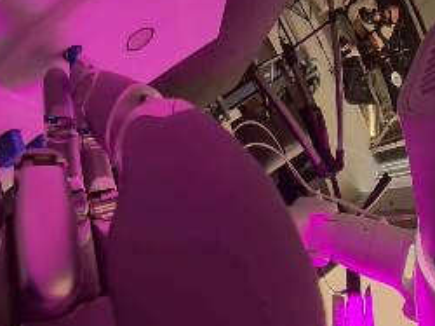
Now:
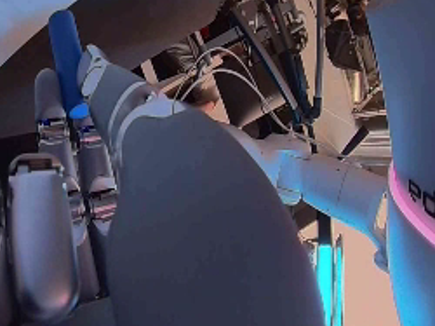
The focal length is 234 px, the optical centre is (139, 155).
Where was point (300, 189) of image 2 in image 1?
[329, 251]
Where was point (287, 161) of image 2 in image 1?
[316, 224]
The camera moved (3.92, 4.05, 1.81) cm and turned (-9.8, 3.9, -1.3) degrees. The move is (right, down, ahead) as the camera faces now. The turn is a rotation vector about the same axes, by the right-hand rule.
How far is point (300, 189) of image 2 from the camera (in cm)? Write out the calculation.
In image 1: (329, 251)
Lens distortion: too large to triangulate
Depth ~ 40.4 cm
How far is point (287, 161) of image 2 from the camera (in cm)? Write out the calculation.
In image 1: (316, 224)
Lens distortion: too large to triangulate
Depth ~ 42.5 cm
